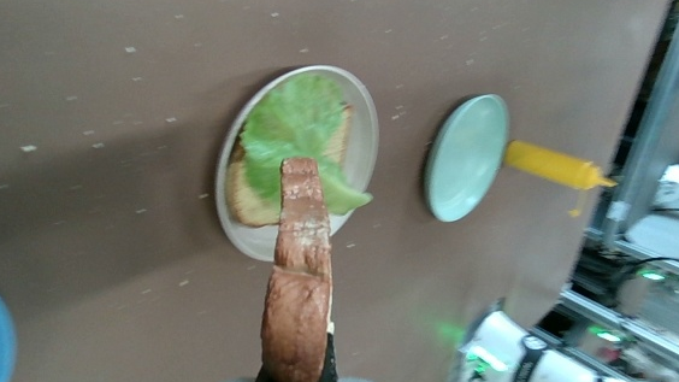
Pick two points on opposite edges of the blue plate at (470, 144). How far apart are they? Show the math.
Actual span ≈ 19.9 cm
Opposite edges: (437, 217), (494, 95)
Span in the image = sqrt((494 - 437)^2 + (217 - 95)^2) = 135 px
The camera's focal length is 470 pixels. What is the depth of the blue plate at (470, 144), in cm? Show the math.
Depth = focal length * actual span / span in the image = 470 * 19.9 / 135 = 69.3 cm
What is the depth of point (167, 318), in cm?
43.6
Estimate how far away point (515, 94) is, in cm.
79.4
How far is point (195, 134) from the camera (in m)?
0.390
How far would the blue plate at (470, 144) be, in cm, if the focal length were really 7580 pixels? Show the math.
Depth = focal length * actual span / span in the image = 7580 * 19.9 / 135 = 1117.3 cm
